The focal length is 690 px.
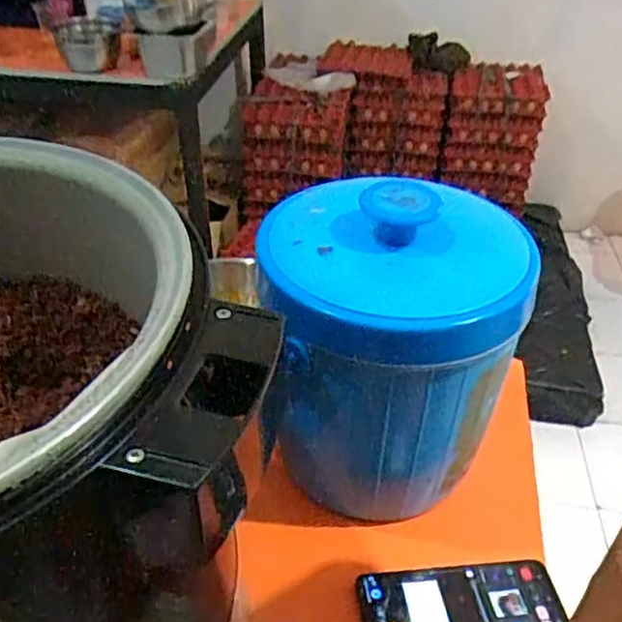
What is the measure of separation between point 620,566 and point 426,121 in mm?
2110

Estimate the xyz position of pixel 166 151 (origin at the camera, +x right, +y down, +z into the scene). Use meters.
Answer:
(-0.502, -0.555, 2.403)

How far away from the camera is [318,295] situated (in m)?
0.50

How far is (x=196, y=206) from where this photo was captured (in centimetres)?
222.5

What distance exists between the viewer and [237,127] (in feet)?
7.66

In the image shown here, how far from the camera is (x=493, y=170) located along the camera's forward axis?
7.976 feet

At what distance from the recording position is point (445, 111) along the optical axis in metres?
2.35

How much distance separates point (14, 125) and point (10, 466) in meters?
2.60

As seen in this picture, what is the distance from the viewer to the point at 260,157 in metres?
2.20

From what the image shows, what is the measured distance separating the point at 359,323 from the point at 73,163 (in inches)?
8.94

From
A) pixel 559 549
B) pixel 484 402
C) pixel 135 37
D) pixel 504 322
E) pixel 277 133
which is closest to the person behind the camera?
pixel 504 322

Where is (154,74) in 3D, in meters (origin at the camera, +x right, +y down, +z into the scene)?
(-0.462, -0.697, 2.042)

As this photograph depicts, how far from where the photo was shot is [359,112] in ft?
7.52

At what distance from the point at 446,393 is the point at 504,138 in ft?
6.60

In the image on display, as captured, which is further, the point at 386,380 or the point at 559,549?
the point at 559,549

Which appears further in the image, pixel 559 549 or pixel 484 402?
pixel 559 549

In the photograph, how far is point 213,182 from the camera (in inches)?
92.18

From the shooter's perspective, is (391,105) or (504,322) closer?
(504,322)

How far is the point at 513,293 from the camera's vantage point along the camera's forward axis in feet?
1.62

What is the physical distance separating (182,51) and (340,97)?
494 millimetres

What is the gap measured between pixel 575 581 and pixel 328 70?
1770 mm

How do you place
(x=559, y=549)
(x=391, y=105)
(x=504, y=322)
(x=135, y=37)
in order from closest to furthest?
(x=504, y=322)
(x=559, y=549)
(x=135, y=37)
(x=391, y=105)

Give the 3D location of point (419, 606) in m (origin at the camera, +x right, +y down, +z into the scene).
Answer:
(0.089, 0.242, 0.556)
